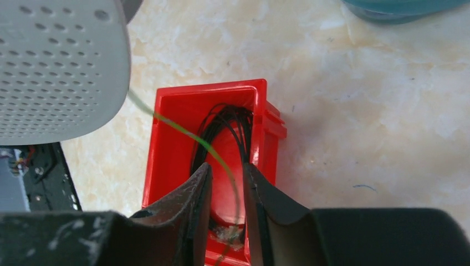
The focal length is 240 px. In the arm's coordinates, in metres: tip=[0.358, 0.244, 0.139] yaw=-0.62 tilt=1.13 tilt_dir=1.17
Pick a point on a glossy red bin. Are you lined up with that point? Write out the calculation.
Glossy red bin: at (185, 102)
Spot straight below the gripper: (278, 176)
Offset right in the picture ≈ -0.078 m
Offset up in the picture ≈ 0.073 m
Picture right, in the arm's axes = (cos(yaw), sin(yaw)) = (cos(-0.62), sin(-0.62)) = (0.814, -0.581)
Picture up, in the arm's axes = (-sin(yaw), cos(yaw)) = (0.581, 0.814)
Move = offset right × picture right + offset up × picture up = -0.078 × (0.814, -0.581) + 0.073 × (0.581, 0.814) = (-0.021, 0.105) m
Target = tip + move = (0.358, 0.244) + (-0.021, 0.105) = (0.337, 0.349) m
Length of the move = √((-0.021)² + 0.105²) = 0.107 m
Lined up (within 0.02 m)? 0.107 ≥ 0.02, so no
